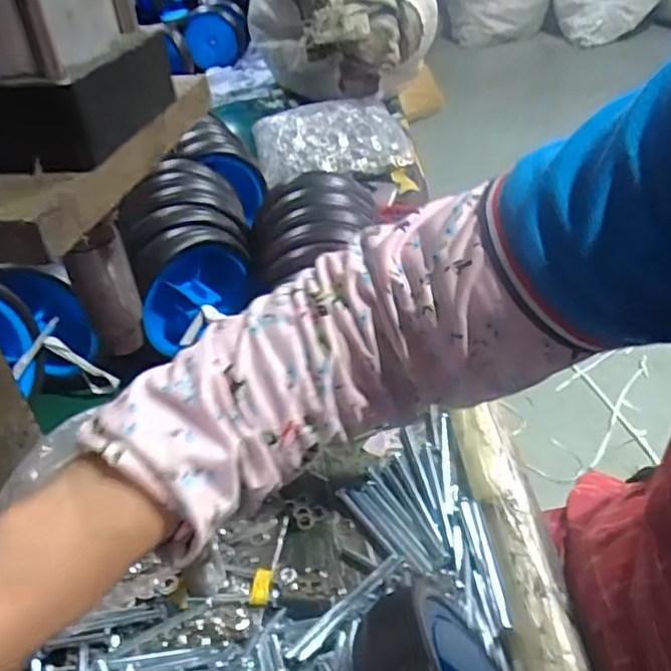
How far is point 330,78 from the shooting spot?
1.109 meters

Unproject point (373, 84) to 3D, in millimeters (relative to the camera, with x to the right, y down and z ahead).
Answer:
(66, -440, 1097)

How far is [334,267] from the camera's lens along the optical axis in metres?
0.313

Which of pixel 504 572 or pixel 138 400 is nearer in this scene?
pixel 138 400

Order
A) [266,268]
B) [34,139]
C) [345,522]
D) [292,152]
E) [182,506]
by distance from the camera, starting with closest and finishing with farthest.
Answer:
[34,139]
[182,506]
[345,522]
[266,268]
[292,152]

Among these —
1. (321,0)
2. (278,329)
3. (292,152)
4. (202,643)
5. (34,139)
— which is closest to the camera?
(34,139)

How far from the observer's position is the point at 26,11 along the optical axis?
184 mm

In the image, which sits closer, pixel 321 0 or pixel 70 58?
pixel 70 58

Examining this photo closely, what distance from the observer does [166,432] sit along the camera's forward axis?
0.904 ft

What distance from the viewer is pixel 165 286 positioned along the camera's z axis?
57.1cm

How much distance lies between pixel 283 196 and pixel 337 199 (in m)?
0.051

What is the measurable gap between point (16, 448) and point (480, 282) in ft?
1.136

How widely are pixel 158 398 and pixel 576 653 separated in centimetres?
27.8

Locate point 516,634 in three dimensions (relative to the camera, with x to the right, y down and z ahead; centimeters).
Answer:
(10.9, 17.9, 37.5)

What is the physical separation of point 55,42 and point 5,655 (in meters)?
0.230

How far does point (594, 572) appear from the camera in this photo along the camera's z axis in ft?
1.284

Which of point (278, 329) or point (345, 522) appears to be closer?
point (278, 329)

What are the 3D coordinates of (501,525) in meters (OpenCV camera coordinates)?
(0.115, 0.132, 0.432)

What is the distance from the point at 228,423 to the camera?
11.05 inches

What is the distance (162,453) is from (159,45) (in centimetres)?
16.4

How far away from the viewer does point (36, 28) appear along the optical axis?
18.7 centimetres

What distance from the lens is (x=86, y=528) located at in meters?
0.262

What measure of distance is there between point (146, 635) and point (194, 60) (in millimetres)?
1283
